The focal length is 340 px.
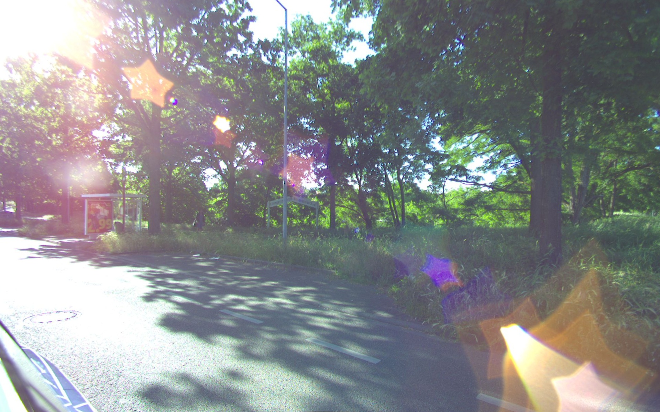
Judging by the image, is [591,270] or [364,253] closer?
[591,270]

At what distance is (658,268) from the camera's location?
552cm

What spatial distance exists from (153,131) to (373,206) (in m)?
16.6

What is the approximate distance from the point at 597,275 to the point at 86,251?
16.5 m

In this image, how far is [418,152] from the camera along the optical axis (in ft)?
81.6

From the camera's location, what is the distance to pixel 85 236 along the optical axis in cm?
2090

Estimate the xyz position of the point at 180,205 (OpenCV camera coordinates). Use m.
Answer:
(-13.65, 0.03, 32.35)

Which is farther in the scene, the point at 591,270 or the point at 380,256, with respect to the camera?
the point at 380,256

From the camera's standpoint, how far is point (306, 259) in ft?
29.3

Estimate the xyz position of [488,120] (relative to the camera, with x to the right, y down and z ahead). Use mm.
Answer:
(4217, -2117, 8833)

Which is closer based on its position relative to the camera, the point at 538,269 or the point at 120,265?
the point at 538,269

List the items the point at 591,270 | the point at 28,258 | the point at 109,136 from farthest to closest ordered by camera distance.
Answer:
the point at 109,136
the point at 28,258
the point at 591,270

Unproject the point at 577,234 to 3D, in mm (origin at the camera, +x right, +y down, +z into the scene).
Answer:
(8820, 1003, 11973)

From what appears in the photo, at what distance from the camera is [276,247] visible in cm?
1061

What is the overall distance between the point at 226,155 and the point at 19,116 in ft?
41.6

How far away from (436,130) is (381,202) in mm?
13908

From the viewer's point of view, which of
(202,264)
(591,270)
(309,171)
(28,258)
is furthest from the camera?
(309,171)

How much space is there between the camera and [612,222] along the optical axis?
538 inches

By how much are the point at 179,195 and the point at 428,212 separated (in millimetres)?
23133

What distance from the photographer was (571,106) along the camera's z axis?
4.87m

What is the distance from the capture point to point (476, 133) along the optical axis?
25689 millimetres

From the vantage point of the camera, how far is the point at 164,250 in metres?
12.9

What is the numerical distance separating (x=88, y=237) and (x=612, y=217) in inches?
1036
